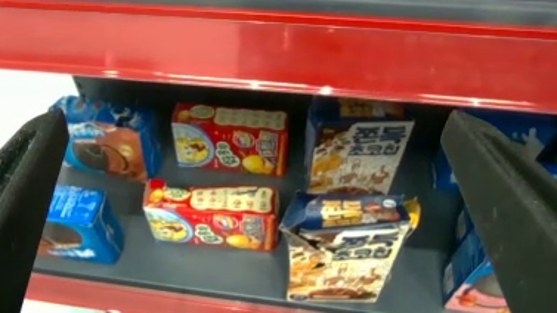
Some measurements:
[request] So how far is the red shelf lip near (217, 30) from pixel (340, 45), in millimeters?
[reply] That's roughly 59 mm.
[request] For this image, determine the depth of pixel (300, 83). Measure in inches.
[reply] Around 9.6 in.
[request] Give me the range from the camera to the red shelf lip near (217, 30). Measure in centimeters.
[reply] The depth is 23.2 cm.
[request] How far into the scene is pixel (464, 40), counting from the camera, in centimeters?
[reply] I'd say 23.0 cm.
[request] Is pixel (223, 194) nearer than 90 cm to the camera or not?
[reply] Yes
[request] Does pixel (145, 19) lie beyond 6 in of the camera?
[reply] Yes
